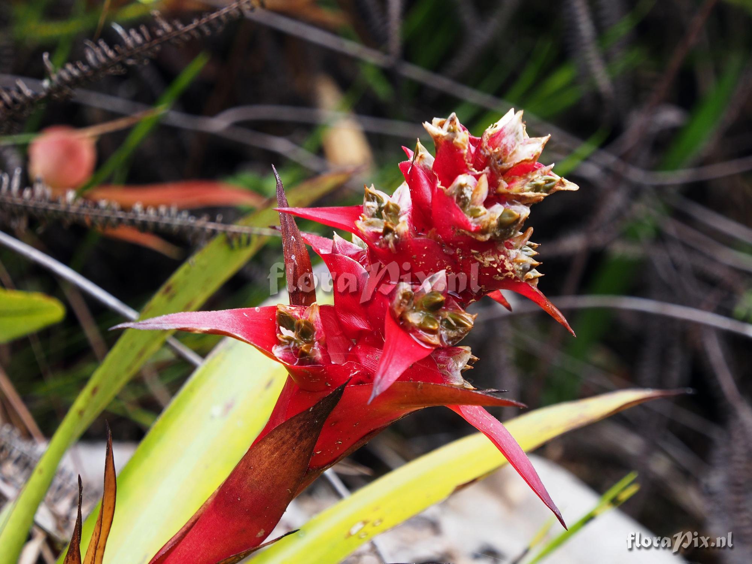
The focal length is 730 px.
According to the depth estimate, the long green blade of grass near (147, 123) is 33 cm from the camera.
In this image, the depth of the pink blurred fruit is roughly 35 cm.
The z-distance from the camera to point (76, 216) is 26 cm.
